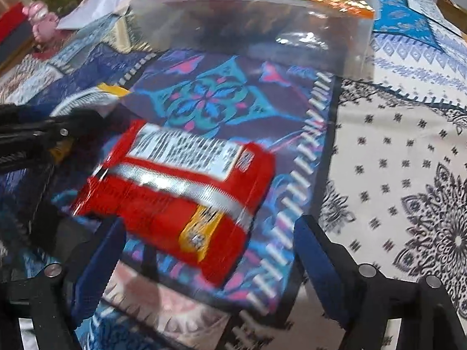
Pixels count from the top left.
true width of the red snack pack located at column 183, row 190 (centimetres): 6.9
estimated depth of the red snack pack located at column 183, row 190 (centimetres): 13.0
